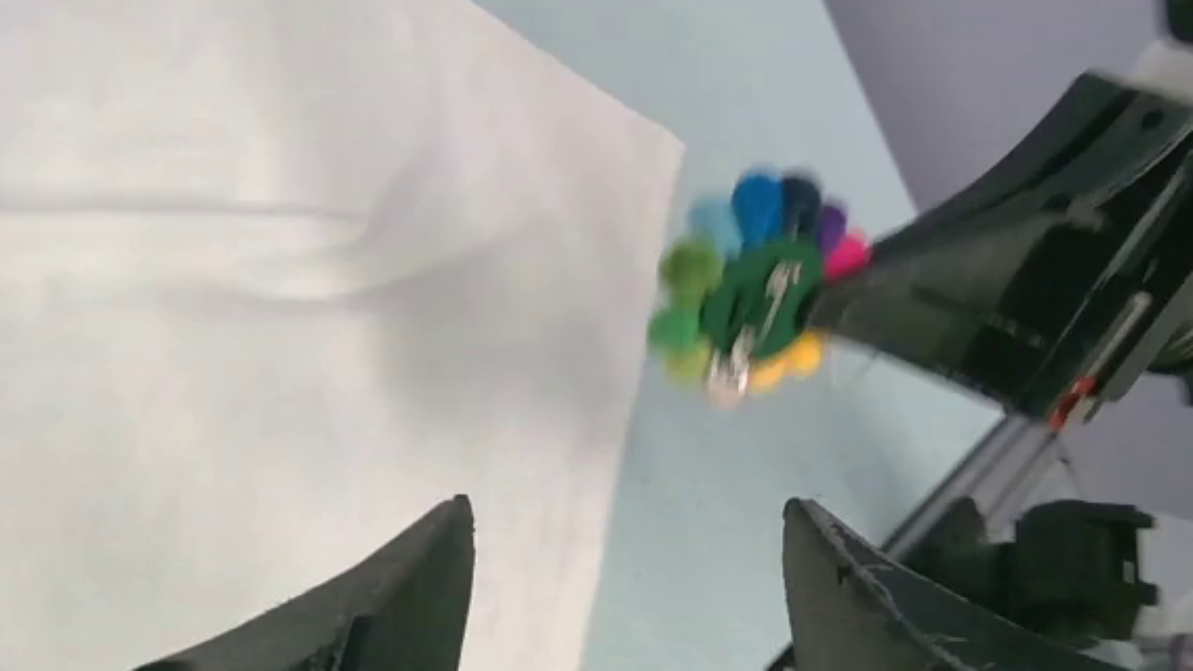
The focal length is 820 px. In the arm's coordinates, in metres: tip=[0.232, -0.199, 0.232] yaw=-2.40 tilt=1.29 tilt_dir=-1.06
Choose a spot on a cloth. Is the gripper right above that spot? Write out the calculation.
Cloth: pixel (308, 247)
Spot straight below the gripper: (278, 611)
Offset right in the picture ≈ -0.008 m, ignoring height (the point only appears right of the landing spot because of the viewpoint)
Offset up in the picture ≈ 0.157 m
Picture right, in the arm's axes = (cos(yaw), sin(yaw)) = (cos(-2.40), sin(-2.40)) = (-0.737, -0.675)
Picture up, in the arm's axes = (-sin(yaw), cos(yaw)) = (0.675, -0.737)
Move = offset right * picture right + offset up * picture up = -0.008 * (-0.737, -0.675) + 0.157 * (0.675, -0.737) = (0.112, -0.110) m
New position = tip + move = (0.232, -0.199) + (0.112, -0.110) = (0.344, -0.309) m
Length of the move = sqrt(0.112^2 + (-0.110)^2) = 0.157 m
Lined up (within 0.02 m)? 0.157 >= 0.02, so no
